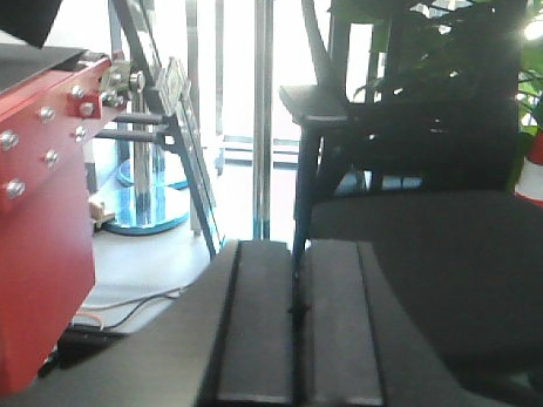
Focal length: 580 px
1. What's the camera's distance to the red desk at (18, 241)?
26.3 inches
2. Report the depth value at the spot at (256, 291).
3.9 inches
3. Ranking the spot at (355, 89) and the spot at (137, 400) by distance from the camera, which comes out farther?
The spot at (355, 89)
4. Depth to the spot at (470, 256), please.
37.9 inches
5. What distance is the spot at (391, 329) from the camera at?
3.5 inches
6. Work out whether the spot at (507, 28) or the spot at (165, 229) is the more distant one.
The spot at (165, 229)
